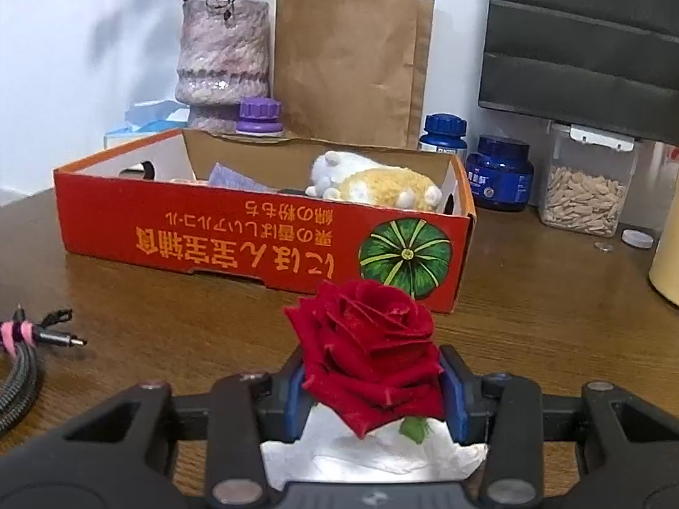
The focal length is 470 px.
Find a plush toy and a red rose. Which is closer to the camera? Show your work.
Plush toy: pixel (376, 185), depth ≈ 32.1 cm
Red rose: pixel (369, 354), depth ≈ 11.8 cm
Comparison: 11.8 < 32.1
Closer: red rose
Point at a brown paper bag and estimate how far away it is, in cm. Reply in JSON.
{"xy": [345, 43], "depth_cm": 54.1}
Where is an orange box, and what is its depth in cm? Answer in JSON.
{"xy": [133, 201], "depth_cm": 30.1}
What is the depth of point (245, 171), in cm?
52.0
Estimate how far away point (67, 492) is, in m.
0.046
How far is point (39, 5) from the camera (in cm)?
72.1
